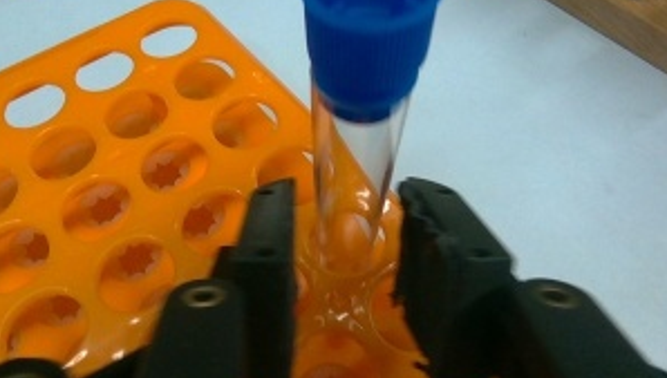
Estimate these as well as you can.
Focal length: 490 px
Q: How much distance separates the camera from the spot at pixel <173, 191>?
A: 12.4 cm.
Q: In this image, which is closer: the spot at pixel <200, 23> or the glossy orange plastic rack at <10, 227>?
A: The glossy orange plastic rack at <10, 227>.
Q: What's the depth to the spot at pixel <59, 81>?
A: 14.3 cm.
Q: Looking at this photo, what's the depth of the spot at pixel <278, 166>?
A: 13.1 cm.
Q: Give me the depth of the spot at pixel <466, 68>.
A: 21.7 cm.
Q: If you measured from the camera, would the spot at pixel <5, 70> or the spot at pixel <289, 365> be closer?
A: The spot at pixel <289, 365>.
